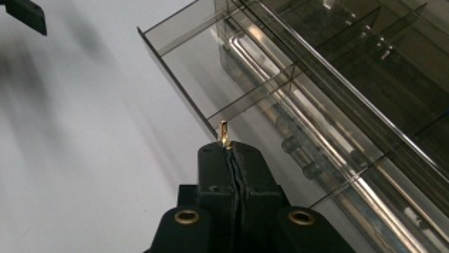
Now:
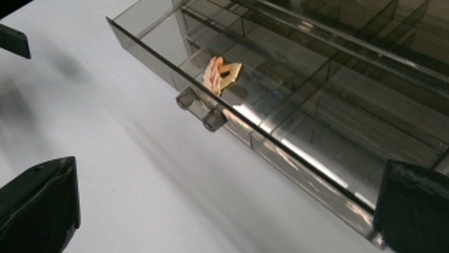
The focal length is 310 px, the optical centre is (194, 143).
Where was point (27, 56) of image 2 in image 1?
[43, 33]
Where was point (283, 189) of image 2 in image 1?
hidden
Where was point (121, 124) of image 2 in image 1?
[137, 124]
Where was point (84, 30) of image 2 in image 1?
out of view
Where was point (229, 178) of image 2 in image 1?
hidden
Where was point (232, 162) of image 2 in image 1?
hidden
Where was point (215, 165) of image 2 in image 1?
hidden
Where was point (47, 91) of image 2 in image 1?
[62, 64]
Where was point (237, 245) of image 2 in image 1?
out of view
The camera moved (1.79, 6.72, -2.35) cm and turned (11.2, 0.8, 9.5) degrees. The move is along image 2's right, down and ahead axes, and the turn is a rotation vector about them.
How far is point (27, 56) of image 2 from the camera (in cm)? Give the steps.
In image 1: (43, 33)
Lens distortion: small
With the camera's turn undone = (43, 33) rotated by (-11.2, -0.8, -9.5) degrees = (33, 122)
Parallax in y = 122 − 56 = 66 px
Pixels from centre = 122 − 143 = -21 px
Depth = (focal length × move down − pixels from centre × move ahead) / parallax = (310 × 6.72 − (-21) × (-2.35)) / 66 = (2083.2 − 49.35) / 66 = 2033.85 / 66 = 30.8 cm
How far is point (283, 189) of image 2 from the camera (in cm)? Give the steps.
In image 1: hidden, so can't triangulate
Estimated depth ≈ 23.3 cm
